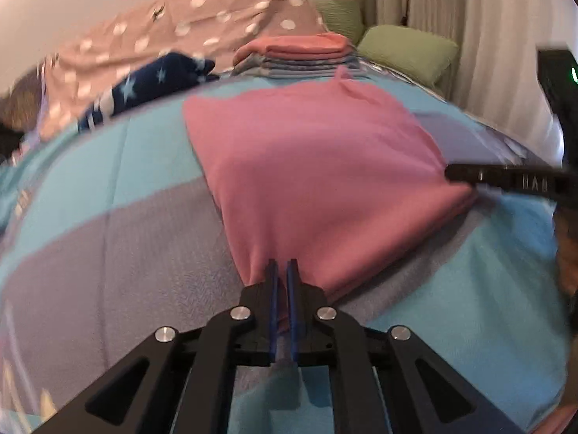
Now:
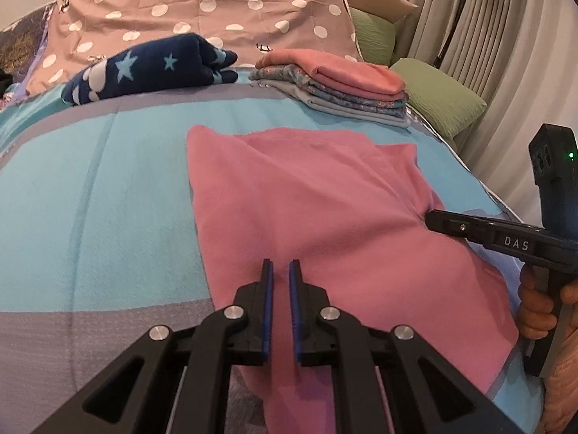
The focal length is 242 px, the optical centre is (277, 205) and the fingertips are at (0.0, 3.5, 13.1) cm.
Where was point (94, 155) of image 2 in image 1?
[117, 153]
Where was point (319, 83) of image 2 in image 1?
[273, 58]
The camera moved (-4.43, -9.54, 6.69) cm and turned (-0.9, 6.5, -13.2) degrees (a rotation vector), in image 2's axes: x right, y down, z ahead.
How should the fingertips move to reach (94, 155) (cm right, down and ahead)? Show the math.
Same point in image 1: (117, 153)
Lens distortion: too large to triangulate
Depth by eye ~ 18.3 cm
Right of the camera ~ -18.0 cm
Down from the camera ~ -4.9 cm
Offset = (right, down, depth) - fingertips = (-18.0, -4.9, 18.3) - (0.0, 3.5, 13.1) = (-18.0, -8.4, 5.2) cm
Would the fingertips close on that exact spot? no
